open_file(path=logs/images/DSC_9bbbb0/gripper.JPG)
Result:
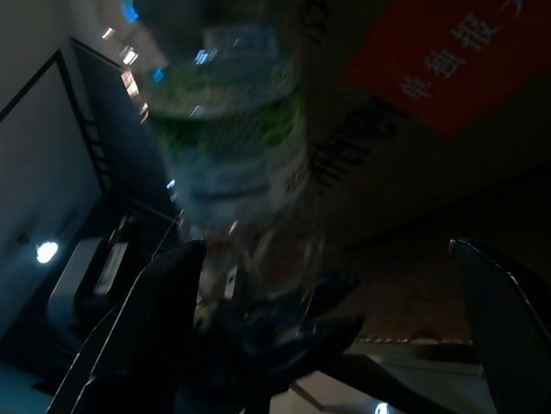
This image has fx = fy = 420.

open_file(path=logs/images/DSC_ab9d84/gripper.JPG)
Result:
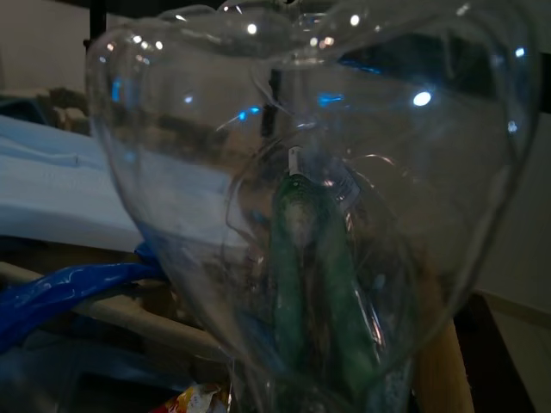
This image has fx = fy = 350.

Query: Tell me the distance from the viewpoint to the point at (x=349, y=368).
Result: 9 cm or so.
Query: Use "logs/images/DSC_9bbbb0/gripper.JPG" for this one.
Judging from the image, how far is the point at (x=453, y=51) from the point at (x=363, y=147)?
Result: Around 7 cm.
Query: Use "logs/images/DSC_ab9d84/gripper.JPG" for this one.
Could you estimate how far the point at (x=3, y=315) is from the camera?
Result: 13 cm, roughly.
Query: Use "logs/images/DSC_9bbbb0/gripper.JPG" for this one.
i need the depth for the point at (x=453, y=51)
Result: Its depth is about 15 cm.
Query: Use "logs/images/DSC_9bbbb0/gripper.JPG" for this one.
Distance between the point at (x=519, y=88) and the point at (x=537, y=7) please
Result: Roughly 3 cm.
